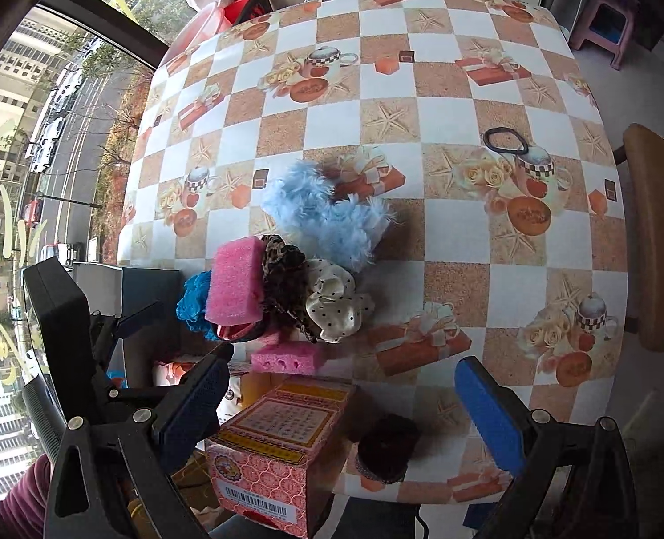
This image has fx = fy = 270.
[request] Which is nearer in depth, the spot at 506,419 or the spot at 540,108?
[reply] the spot at 506,419
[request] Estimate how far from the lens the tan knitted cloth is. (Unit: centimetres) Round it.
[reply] not in the image
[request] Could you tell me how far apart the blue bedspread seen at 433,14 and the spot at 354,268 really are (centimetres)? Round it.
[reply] not in this picture
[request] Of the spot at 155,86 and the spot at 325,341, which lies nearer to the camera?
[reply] the spot at 325,341
